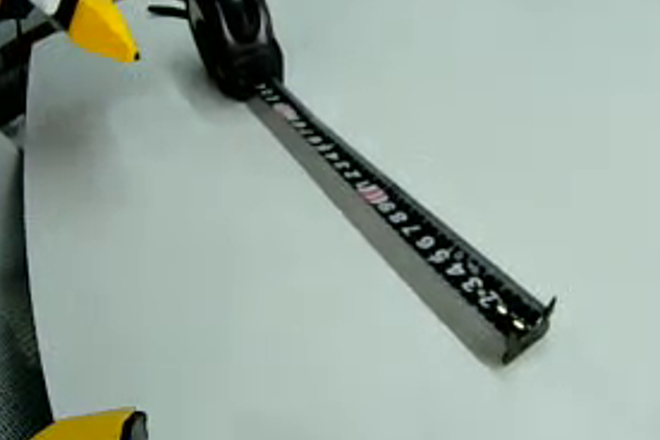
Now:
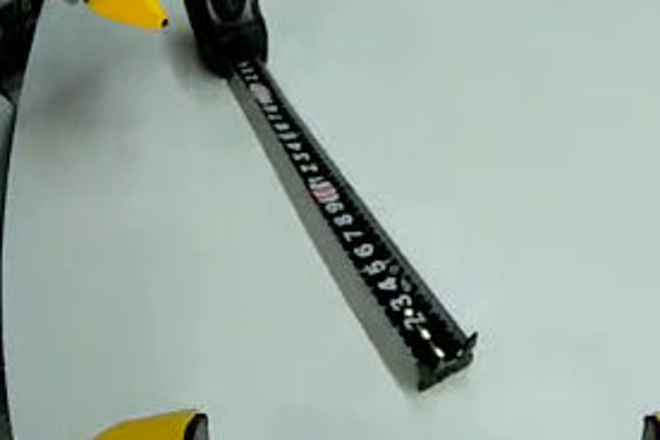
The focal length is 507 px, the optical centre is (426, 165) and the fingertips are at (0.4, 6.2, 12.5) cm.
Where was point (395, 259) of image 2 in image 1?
[458, 246]
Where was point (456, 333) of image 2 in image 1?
[532, 304]
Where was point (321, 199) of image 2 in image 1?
[372, 201]
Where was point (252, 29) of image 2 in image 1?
[266, 52]
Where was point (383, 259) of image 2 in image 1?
[446, 248]
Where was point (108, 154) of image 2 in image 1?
[129, 177]
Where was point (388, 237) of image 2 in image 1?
[447, 228]
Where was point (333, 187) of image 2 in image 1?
[381, 189]
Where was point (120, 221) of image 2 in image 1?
[157, 240]
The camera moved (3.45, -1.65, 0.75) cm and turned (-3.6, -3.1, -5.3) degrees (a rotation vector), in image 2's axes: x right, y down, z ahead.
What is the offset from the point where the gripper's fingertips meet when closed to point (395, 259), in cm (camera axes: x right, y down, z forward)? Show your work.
Match in image 1: (458, 246)
Lens distortion: small
With the camera's turn undone = (458, 246) rotated by (3.6, 3.1, 5.3) degrees = (479, 218)
Disparity in x = 479 - 395 = 84 px
Pixels from centre = 479 - 426 = 53 px
Depth = (focal length × move right - pixels from centre × move ahead) / disparity = (507 × 3.45 - 53 × 0.75) / 84 = (1749.15 - 39.75) / 84 = 1709.4 / 84 = 20.4 cm
Right of the camera = (x - centre x) × depth / focal length = (395 - 426) × 20.4 / 507 = -1.2 cm
Down from the camera = (y - centre y) × depth / focal length = (259 - 165) × 20.4 / 507 = 3.8 cm
Offset = (right, down, depth) - fingertips = (-1.2, 3.8, 20.4) - (0.4, 6.2, 12.5) = (-1.6, -2.4, 7.9) cm
Would closing now pinch that exact spot? no
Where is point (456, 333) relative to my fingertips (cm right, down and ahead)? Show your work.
Match in image 1: (532, 304)
Lens distortion: small
With the camera's turn undone = (532, 304) rotated by (3.6, 3.1, 5.3) degrees = (547, 282)
Disparity in x = 547 - 456 = 91 px
Pixels from centre = 547 - 426 = 121 px
Depth = (focal length × move right - pixels from centre × move ahead) / disparity = (507 × 3.45 - 121 × 0.75) / 91 = (1749.15 - 90.75) / 91 = 1658.4 / 91 = 18.2 cm
Right of the camera ≈ 1.1 cm
Down from the camera ≈ 6.3 cm
Offset = (right, down, depth) - fingertips = (1.1, 6.3, 18.2) - (0.4, 6.2, 12.5) = (0.7, 0.1, 5.7) cm
Would closing now pinch that exact spot? no
